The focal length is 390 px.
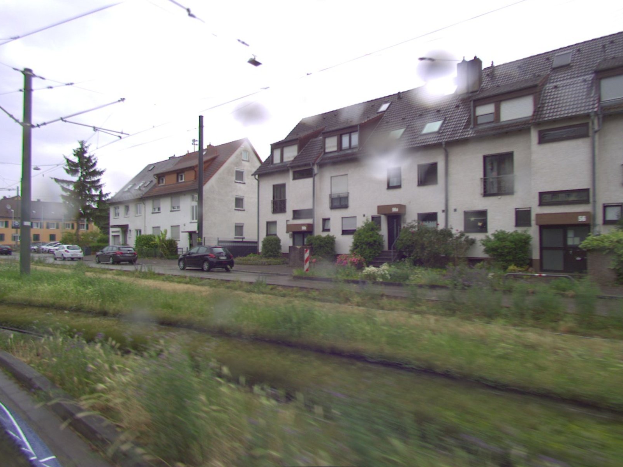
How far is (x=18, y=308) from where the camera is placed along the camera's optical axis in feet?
28.0

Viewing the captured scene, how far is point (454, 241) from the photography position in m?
19.5

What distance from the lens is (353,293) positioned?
33.3ft

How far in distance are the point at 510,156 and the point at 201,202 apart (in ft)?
71.8

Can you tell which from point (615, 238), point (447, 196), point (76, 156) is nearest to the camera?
point (615, 238)

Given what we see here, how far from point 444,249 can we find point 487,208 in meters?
3.55

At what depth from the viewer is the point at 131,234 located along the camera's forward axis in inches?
1808

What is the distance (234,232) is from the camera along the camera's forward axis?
38857 mm

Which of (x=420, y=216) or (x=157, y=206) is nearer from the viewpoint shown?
(x=420, y=216)

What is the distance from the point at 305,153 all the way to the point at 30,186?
17.7 metres

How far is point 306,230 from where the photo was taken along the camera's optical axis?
1034 inches

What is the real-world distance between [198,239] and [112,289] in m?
20.9

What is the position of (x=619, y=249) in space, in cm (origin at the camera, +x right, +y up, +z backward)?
(1102, -57, -1355)

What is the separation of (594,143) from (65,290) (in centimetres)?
1994

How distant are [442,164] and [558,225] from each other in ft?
21.4

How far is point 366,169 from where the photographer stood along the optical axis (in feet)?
80.0

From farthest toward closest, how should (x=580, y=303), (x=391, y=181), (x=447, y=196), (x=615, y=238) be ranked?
(x=391, y=181)
(x=447, y=196)
(x=615, y=238)
(x=580, y=303)

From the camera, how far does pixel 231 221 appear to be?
127ft

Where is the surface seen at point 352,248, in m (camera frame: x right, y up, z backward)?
(2.67, -0.91, -25.02)

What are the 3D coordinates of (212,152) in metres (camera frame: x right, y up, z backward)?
(-10.73, 8.56, -42.50)

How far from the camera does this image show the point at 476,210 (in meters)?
19.9

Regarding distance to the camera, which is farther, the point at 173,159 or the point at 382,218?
the point at 173,159

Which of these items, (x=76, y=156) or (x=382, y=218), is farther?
(x=76, y=156)
